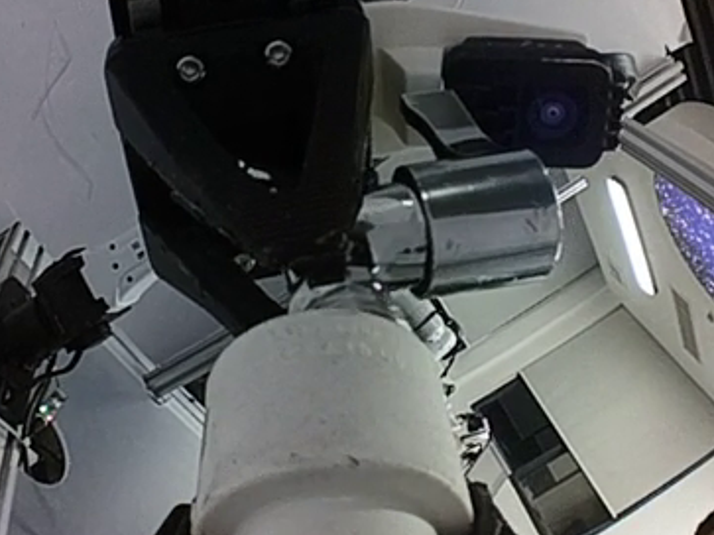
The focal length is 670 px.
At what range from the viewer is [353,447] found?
7.7 centimetres

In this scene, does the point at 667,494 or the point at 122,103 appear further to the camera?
the point at 667,494

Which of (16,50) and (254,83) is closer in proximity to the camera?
(254,83)

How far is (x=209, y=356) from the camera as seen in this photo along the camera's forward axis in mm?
920

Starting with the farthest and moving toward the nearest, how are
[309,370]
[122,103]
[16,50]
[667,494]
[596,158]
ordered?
[667,494] > [16,50] > [596,158] > [122,103] > [309,370]

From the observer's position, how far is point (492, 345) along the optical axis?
6.334 meters

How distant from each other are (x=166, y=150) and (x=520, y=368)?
6.521 metres

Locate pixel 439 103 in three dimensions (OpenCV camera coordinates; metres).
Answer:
(0.022, -0.044, 0.176)

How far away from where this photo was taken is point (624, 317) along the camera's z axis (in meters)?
5.935

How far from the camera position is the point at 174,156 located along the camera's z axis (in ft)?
0.422

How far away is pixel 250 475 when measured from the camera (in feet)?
0.250

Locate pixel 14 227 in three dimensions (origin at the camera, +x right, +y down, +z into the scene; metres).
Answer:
(-0.432, -0.042, 0.770)

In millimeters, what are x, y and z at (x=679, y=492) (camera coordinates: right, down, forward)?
(2424, 1756, 4514)

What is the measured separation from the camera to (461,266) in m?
0.126

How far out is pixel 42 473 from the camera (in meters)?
0.596

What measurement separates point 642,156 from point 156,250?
0.704 metres

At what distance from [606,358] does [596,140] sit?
6048 millimetres

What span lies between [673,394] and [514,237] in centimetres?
575.7

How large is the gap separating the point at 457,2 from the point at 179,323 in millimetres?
564

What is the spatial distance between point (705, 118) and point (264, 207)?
3.102 metres

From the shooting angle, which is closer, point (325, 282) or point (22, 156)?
point (325, 282)

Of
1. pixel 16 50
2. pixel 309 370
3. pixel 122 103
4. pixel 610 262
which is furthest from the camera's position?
pixel 610 262

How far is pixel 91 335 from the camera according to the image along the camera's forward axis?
62.7cm
